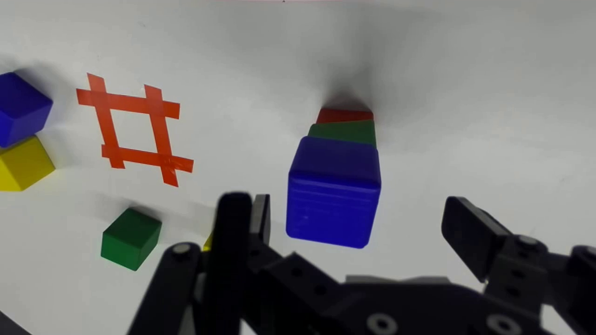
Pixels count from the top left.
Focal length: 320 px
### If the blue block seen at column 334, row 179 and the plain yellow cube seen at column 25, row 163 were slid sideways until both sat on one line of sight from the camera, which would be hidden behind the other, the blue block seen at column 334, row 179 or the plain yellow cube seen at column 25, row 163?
the plain yellow cube

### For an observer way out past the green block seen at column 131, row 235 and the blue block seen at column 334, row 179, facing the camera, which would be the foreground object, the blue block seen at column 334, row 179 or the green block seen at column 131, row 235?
the green block

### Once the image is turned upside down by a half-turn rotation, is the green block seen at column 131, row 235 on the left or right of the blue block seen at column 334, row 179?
right

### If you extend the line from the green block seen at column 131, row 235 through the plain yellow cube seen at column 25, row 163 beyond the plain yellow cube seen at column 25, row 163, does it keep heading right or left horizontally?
left

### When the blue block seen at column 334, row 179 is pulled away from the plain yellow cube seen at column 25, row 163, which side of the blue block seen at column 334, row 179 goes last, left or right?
left

